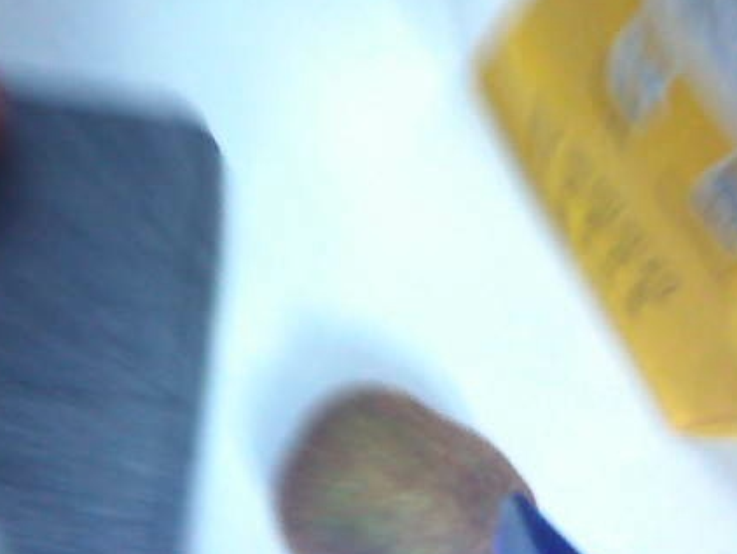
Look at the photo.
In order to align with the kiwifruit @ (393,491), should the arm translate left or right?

right

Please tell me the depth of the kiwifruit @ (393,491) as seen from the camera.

approximately 20 centimetres

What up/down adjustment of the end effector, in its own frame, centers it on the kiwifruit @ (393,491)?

down: 8 centimetres

